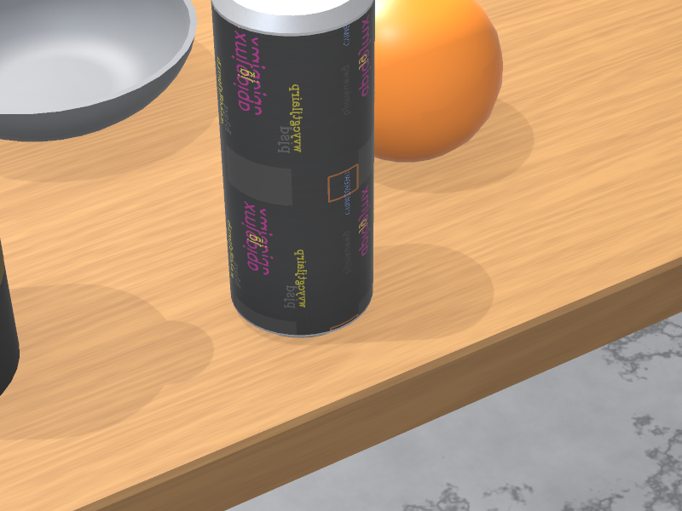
Pixel 215,210 sits 63.5 centimeters from the camera.
Pixel 543,418 has a depth from the camera of 150.4 centimeters.
From the viewpoint of this photo, pixel 451,107 is 61.9 centimeters away.
Of the two, pixel 262,244 and pixel 148,67, the farther is pixel 148,67.
The distance from pixel 302,26 to pixel 543,418 is 105.8 centimeters.
Looking at pixel 302,26 and pixel 262,502, the one further back is pixel 262,502.
